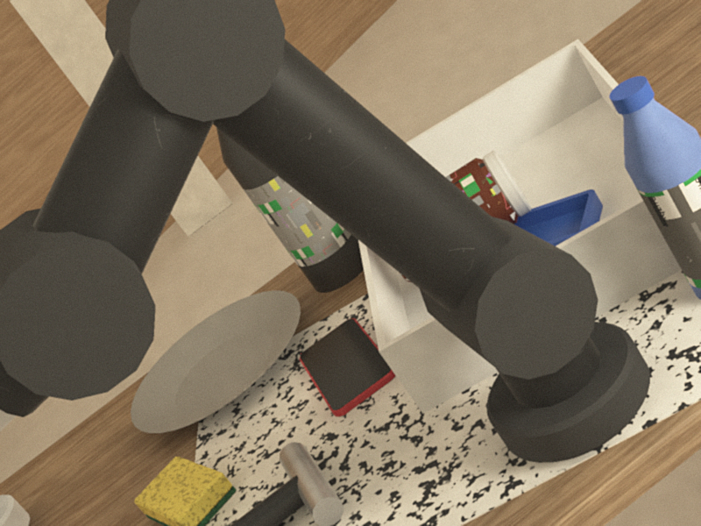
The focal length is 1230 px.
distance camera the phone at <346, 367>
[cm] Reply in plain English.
The distance from the camera to the phone at <346, 367> is 119.7 centimeters.
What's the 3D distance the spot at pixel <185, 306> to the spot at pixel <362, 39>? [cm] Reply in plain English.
The Euclidean distance from the spot at pixel <185, 306> to the spot at pixel <362, 39> measures 173.6 centimeters.
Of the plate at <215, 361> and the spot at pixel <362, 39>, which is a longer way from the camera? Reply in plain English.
Seen from the camera, of the plate at <215, 361> and the spot at pixel <362, 39> the further one is the spot at pixel <362, 39>.
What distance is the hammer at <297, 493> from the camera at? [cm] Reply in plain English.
The hammer at <297, 493> is at a depth of 104.7 centimeters.
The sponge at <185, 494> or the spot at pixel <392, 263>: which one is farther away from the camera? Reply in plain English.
In terms of distance to the camera, between the sponge at <185, 494> and the spot at pixel <392, 263> the larger belongs to the sponge at <185, 494>.
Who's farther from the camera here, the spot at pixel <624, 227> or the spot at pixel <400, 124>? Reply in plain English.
Comparing how far the spot at pixel <624, 227> and the spot at pixel <400, 124> are from the camera, the farther is the spot at pixel <400, 124>.
